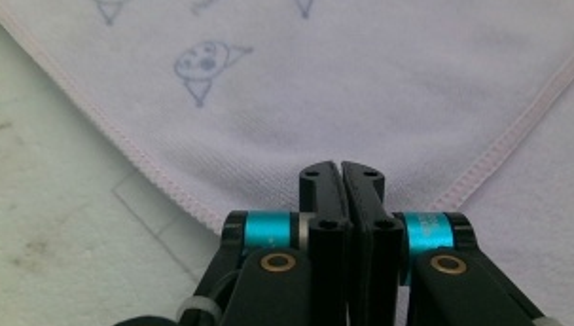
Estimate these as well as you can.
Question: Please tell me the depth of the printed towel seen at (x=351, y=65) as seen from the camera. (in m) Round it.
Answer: 0.15

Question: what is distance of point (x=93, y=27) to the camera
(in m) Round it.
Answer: 0.17

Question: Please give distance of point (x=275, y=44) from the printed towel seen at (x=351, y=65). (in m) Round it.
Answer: 0.03

